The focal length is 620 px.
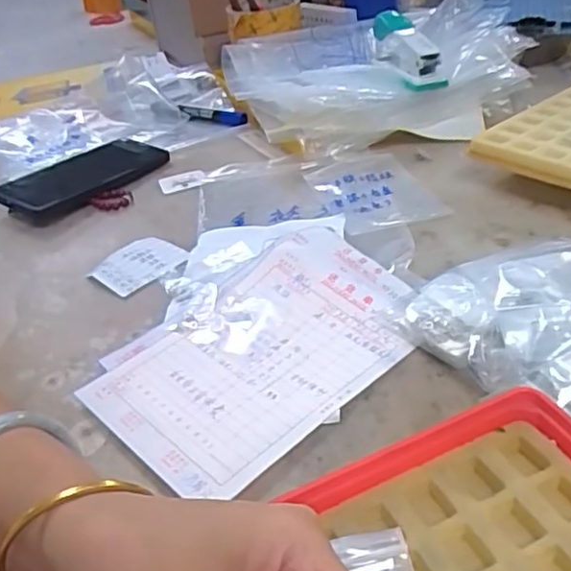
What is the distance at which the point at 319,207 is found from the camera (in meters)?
0.541

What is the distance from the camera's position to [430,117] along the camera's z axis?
0.617 meters

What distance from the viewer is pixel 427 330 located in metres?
0.368

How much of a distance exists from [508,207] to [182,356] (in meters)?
0.287

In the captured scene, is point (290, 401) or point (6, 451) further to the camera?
point (290, 401)

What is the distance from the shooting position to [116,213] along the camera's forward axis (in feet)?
1.900

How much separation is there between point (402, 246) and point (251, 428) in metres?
0.198

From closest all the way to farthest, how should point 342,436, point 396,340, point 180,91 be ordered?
1. point 342,436
2. point 396,340
3. point 180,91

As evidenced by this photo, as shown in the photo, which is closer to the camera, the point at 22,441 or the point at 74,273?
the point at 22,441

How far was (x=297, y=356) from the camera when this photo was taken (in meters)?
0.383

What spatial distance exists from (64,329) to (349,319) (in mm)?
200

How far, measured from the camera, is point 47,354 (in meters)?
0.416

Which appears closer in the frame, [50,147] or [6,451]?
[6,451]

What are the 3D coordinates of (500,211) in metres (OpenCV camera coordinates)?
(0.171, -0.059, 0.497)

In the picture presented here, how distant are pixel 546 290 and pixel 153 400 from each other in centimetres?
23.5

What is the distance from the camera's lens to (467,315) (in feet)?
1.176

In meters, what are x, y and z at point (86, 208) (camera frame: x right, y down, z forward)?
(-0.188, -0.073, 0.588)

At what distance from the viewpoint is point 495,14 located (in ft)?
2.048

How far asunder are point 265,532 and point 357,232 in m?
0.323

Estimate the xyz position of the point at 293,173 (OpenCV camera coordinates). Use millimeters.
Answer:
(7, -107, 594)

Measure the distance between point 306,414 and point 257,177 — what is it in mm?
319

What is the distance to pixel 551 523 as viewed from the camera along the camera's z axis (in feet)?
0.854

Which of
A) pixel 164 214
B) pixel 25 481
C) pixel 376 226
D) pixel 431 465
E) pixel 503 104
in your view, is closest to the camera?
pixel 25 481
